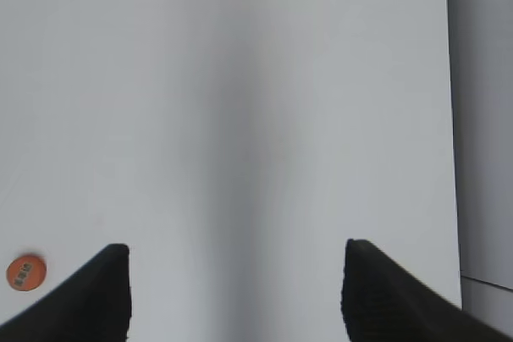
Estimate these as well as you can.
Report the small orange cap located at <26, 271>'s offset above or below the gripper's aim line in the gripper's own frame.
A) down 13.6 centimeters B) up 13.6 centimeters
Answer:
A
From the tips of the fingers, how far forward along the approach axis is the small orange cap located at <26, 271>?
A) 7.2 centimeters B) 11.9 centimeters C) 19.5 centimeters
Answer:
C
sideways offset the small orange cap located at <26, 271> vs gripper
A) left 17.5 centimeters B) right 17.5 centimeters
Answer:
A
